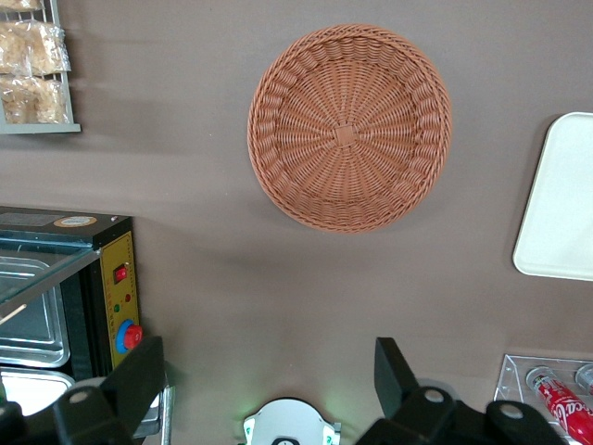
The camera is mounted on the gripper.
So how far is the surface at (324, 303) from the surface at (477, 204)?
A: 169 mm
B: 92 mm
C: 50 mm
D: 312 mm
D
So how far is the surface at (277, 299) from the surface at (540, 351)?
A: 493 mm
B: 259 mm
A
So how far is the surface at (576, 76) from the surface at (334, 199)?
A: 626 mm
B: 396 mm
B
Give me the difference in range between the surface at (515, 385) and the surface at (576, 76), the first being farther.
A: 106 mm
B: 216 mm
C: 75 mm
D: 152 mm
D
